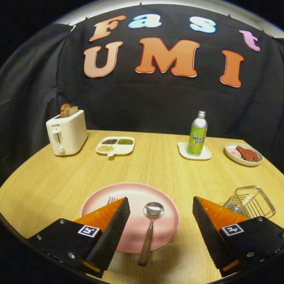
the round pale pink plate at 134,195 distance to camera - 29.8 centimetres
the round light-wood table at 55,185 distance from viewpoint - 31.8 centimetres
the green soda bottle at 198,134 → the surface at 97,192 length - 39.2 centimetres
the small white square tray at 207,154 z distance from camera - 48.0 centimetres
camera depth of the green soda bottle at 198,134 - 44.0 centimetres
which farther the surface at 96,120 vs the cream toaster at 66,132 - The surface at 96,120
